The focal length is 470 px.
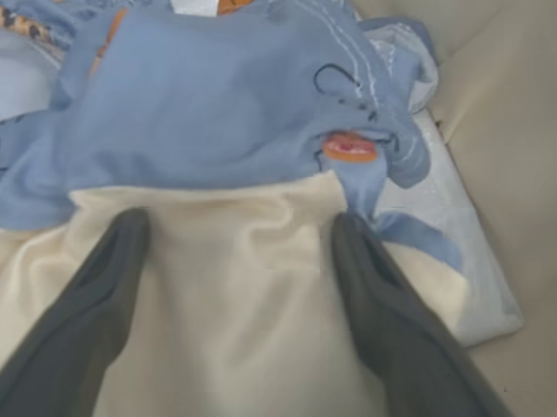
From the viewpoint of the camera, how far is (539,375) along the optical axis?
0.150 metres

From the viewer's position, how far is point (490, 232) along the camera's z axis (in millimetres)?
182

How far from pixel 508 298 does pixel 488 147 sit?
0.055 metres

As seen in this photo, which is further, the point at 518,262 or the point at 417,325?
the point at 518,262

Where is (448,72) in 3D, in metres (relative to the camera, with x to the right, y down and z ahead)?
(0.064, -0.051, 0.177)

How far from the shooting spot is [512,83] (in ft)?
0.515

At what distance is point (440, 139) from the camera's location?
0.193 m

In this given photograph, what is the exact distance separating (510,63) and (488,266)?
0.074 metres

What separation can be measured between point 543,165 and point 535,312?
49mm

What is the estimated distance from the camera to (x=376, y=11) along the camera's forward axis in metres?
0.187

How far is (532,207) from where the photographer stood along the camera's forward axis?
0.537 feet

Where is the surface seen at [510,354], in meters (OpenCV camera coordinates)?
(0.078, 0.049, 0.165)

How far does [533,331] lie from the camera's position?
16.1 centimetres

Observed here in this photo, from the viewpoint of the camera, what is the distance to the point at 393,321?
0.081 meters

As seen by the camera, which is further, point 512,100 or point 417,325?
point 512,100

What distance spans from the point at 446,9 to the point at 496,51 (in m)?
0.023

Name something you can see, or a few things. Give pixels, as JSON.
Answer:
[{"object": "blue garment", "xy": [211, 99]}, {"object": "cream garment", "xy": [220, 376]}]
